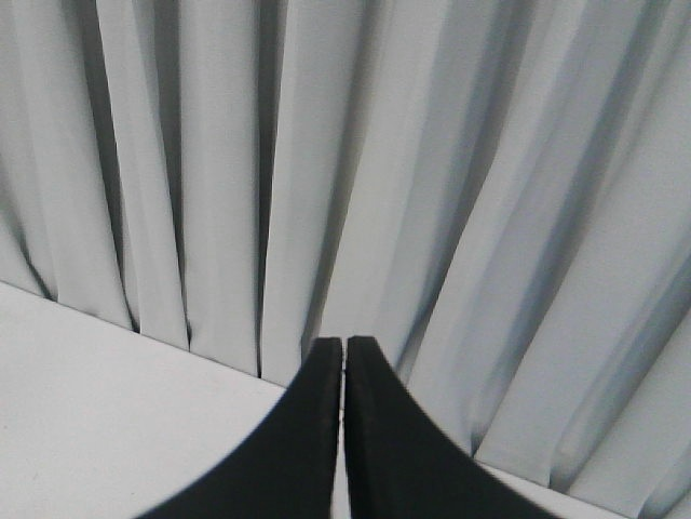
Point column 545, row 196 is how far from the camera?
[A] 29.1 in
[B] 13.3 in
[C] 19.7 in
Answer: [C]
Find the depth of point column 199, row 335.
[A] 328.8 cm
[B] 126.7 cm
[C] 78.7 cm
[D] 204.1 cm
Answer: [C]
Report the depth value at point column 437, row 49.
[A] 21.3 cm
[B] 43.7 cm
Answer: [B]
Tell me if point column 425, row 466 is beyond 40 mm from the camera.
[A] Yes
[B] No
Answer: [A]
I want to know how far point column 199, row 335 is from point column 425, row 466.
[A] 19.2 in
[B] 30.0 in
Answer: [B]
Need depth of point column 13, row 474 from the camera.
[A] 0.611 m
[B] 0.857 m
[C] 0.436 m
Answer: [A]
